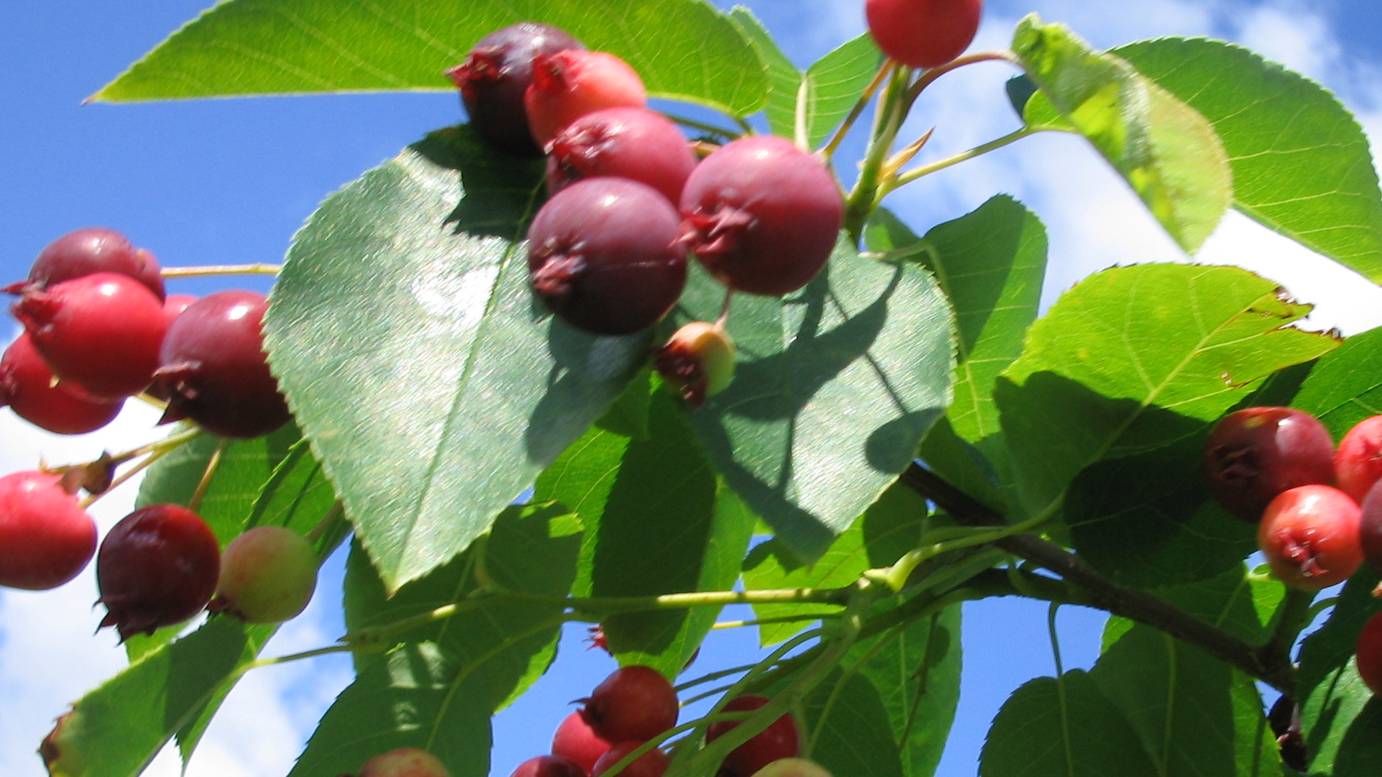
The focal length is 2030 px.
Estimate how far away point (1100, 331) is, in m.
0.15
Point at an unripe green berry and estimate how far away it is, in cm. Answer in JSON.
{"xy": [266, 575], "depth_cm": 14.3}
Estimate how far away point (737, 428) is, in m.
0.13
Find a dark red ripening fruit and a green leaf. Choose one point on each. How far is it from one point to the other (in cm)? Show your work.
Dark red ripening fruit: at (761, 215), depth: about 12.3 cm
Green leaf: at (439, 25), depth: about 14.1 cm
Gap across the image: about 2.8 cm
Depth gap = 14.1 - 12.3 = 1.8 cm
Distance = sqrt(gap across the image^2 + depth gap^2) = sqrt(2.8^2 + 1.8^2) = 3.3 cm
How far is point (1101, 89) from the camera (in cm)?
13.4
